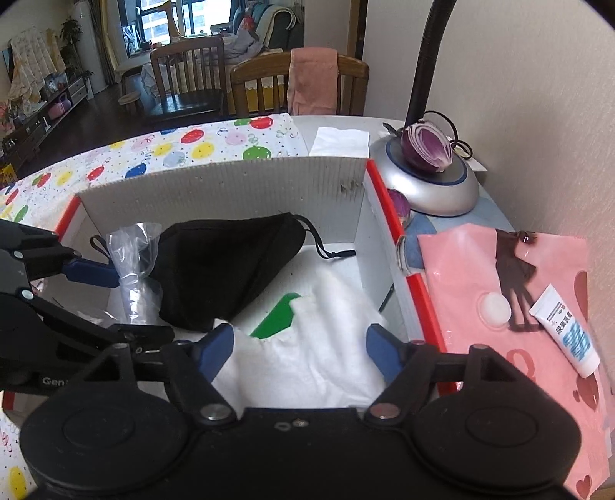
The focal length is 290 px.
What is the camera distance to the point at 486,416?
50mm

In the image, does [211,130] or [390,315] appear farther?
[211,130]

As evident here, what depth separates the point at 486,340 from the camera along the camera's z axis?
215mm

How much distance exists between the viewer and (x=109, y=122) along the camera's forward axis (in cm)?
216.5

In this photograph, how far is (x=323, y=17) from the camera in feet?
4.164

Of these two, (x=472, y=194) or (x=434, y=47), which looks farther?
(x=472, y=194)

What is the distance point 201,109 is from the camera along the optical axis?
120.6 cm

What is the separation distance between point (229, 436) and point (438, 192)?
1.120 ft

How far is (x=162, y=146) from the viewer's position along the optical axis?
42.1 cm

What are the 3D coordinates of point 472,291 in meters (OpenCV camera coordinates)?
(0.167, 0.030, 0.246)

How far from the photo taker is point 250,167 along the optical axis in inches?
8.47

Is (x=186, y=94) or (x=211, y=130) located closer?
(x=211, y=130)

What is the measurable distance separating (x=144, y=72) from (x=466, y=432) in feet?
8.601

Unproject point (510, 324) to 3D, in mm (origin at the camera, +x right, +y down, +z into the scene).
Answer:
(207, 63, 225)

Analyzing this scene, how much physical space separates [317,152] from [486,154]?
0.978 ft

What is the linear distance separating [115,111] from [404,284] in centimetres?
345.4

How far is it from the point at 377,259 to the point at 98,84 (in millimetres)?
4780

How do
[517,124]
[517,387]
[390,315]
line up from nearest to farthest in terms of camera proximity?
1. [517,387]
2. [390,315]
3. [517,124]

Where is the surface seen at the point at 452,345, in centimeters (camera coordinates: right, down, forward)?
(12.9, 7.3, 21.5)

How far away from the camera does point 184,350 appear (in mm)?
93

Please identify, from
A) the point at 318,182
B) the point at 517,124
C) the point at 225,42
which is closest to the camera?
the point at 318,182

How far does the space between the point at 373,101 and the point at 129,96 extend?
2.693 metres

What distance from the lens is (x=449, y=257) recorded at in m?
0.266
